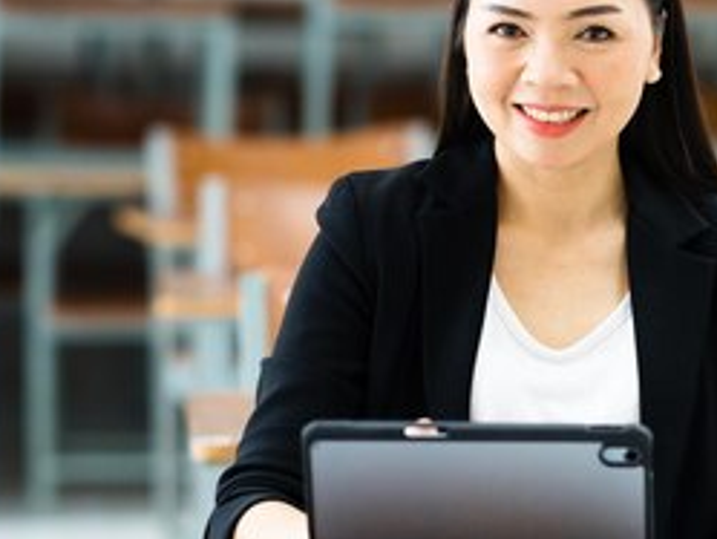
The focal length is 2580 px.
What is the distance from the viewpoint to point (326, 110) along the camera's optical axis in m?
6.39

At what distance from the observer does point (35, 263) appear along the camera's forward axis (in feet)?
20.3

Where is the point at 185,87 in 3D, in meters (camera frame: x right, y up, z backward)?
(-0.49, 0.51, -7.29)

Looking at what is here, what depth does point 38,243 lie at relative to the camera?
6.16 meters

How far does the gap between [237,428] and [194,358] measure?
184 cm

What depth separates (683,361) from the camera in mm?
2030

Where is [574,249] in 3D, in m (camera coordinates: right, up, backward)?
(0.17, 0.02, -2.10)

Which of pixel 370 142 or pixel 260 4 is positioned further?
pixel 260 4

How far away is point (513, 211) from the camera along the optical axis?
2.10 m

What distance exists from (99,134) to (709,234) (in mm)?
4674

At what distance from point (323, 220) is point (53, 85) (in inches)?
204

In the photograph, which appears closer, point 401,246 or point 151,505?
point 401,246

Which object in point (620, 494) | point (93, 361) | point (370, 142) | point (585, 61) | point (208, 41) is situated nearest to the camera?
point (620, 494)

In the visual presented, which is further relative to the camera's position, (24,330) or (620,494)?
(24,330)

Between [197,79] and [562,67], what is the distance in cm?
538

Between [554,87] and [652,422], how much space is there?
274 millimetres

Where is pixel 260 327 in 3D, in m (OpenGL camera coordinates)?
(-0.11, -0.07, -2.99)

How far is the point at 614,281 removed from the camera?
2084mm

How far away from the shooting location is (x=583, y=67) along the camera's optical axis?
1.97 meters

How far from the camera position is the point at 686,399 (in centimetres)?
202

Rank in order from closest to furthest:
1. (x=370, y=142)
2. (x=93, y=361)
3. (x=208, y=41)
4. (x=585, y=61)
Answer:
(x=585, y=61), (x=370, y=142), (x=208, y=41), (x=93, y=361)

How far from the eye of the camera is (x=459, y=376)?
203 centimetres

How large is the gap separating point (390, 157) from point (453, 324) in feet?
8.53
